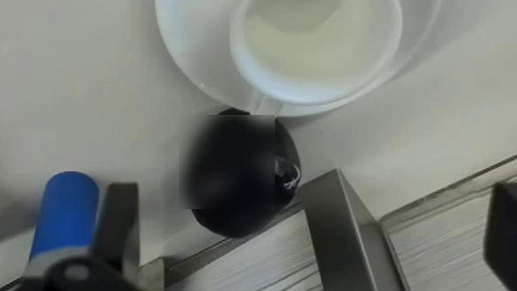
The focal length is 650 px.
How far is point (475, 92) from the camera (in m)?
0.33
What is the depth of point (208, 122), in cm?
32.9
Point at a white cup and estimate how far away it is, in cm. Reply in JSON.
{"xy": [315, 21], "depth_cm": 28.2}
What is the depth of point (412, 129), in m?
0.34
